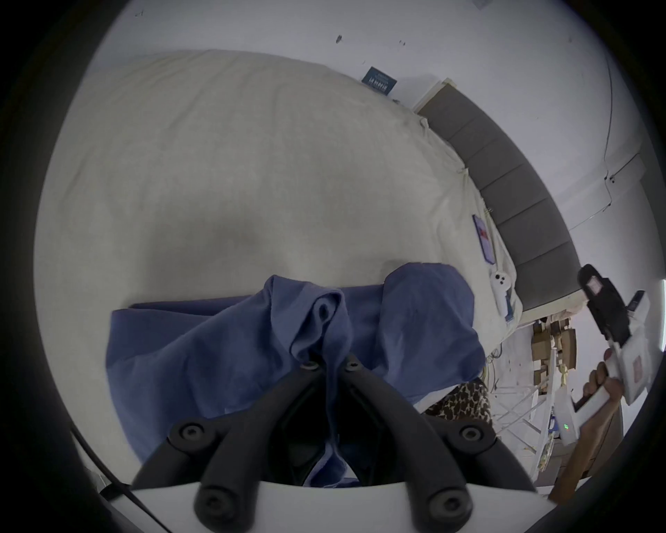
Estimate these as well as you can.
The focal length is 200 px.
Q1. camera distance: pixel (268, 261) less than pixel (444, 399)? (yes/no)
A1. Yes

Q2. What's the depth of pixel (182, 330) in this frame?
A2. 11.5 cm

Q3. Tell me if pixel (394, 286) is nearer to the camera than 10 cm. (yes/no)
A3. No

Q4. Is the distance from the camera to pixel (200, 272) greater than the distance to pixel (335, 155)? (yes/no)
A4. No

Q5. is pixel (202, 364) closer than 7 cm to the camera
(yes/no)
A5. No

